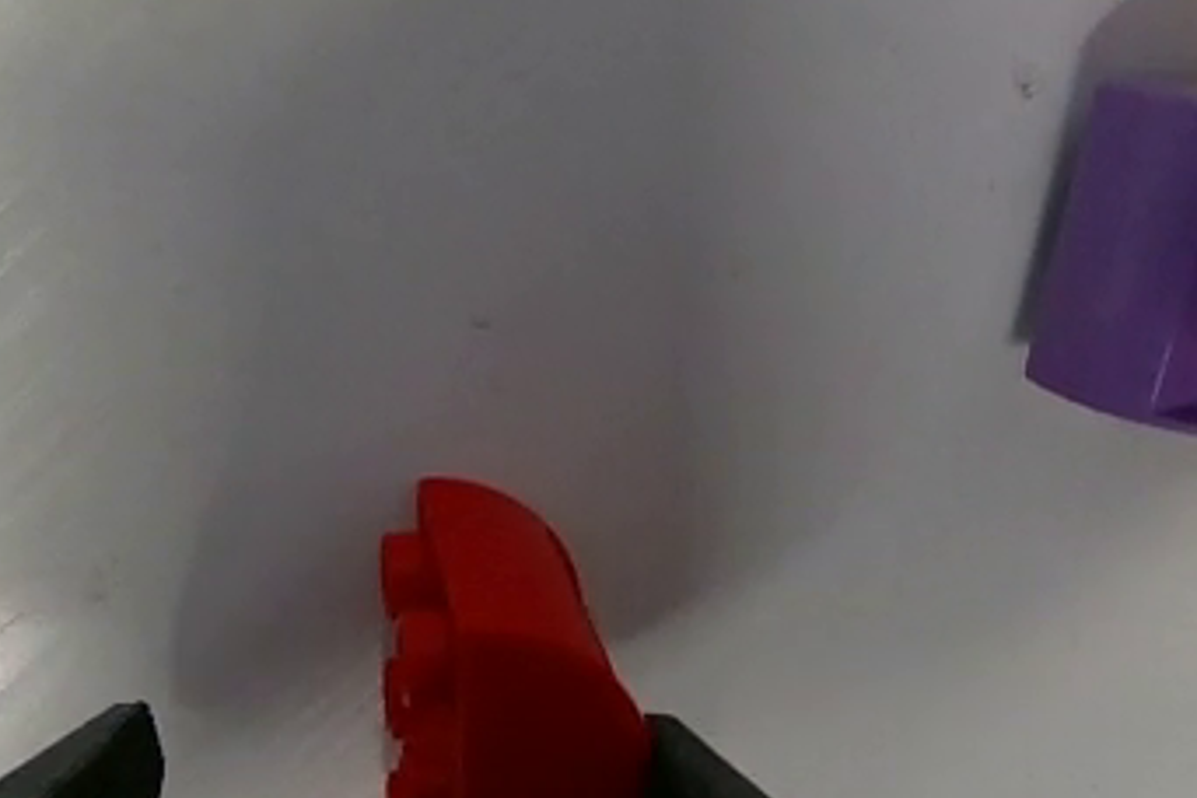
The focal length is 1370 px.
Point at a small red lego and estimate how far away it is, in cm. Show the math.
Pixel: (512, 789)
Endpoints: (389, 791), (637, 783)
Apparent size = √((637 - 389)² + (791 - 783)²) = 248 px
Real size ≈ 2.3 cm
Depth = focal length · real size / apparent size = 1370 · 2.3 / 248 = 12.7 cm
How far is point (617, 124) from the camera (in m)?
0.131
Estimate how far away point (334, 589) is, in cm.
15.3
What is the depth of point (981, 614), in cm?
16.7
